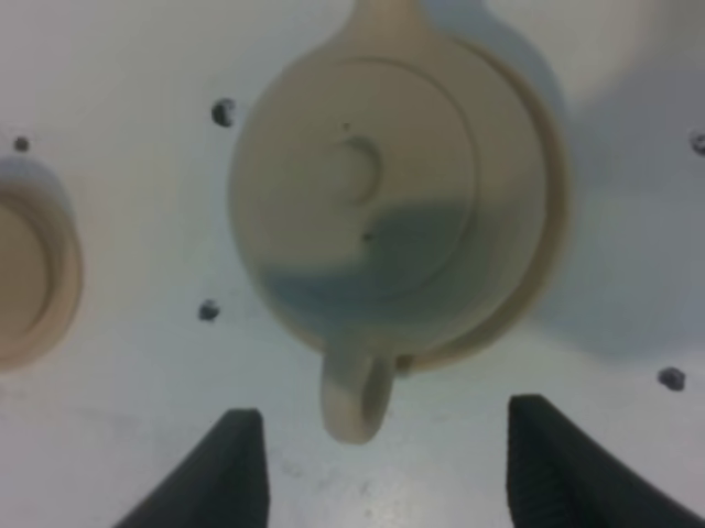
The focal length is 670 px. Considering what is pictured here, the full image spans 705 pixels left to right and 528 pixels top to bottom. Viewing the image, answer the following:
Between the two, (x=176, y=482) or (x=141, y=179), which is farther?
(x=141, y=179)

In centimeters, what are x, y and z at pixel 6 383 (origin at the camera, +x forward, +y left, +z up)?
(25.8, 13.3, -4.5)

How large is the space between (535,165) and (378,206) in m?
0.041

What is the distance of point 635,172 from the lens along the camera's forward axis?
0.687 feet

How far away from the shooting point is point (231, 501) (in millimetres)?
95

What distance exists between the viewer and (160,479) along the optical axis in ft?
0.799

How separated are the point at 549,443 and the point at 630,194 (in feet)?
0.442

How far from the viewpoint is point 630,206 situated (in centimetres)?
20.9

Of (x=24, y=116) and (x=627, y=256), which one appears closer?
(x=627, y=256)

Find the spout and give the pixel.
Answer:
(380,17)

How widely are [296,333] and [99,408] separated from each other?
0.267 ft

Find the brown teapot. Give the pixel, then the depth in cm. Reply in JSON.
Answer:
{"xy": [375, 187], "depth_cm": 15.7}

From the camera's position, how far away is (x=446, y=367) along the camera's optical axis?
221 mm

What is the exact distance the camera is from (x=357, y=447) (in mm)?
228

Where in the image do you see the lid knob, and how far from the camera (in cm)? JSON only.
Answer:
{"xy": [355, 169], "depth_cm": 15.8}

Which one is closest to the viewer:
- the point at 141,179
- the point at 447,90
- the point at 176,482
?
the point at 176,482

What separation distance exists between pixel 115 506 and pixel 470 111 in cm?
19.2

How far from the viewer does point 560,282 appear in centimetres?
21.3

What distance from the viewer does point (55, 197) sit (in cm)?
25.5

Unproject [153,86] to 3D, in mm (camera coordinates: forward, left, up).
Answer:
(247, 74, 66)
